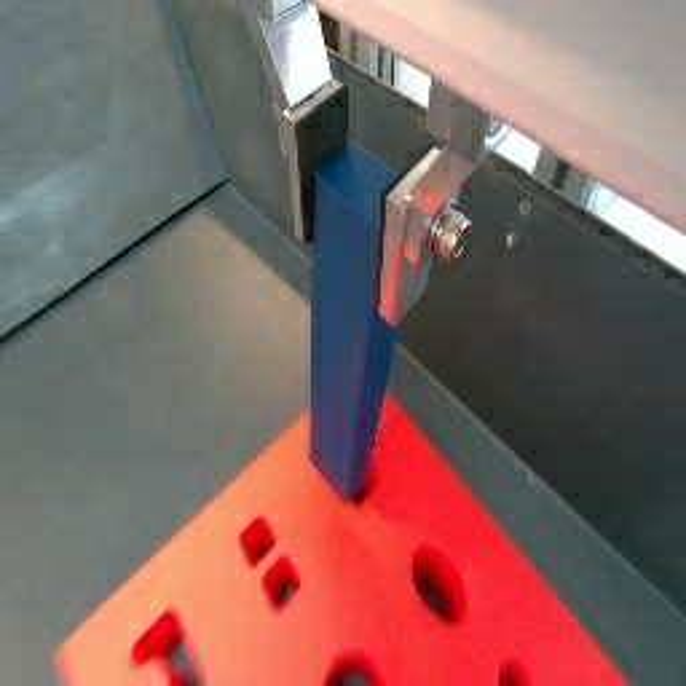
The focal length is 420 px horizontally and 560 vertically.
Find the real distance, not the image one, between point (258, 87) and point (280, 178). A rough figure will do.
Approximately 0.07 m.
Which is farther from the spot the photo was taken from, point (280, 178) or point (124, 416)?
Point (280, 178).
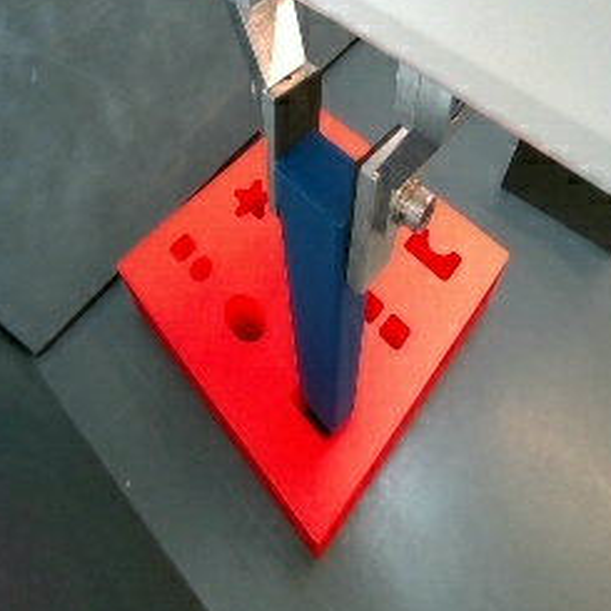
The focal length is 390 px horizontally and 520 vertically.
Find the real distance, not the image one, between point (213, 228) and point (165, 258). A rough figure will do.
Approximately 0.04 m.
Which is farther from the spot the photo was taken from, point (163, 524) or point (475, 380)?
Point (475, 380).
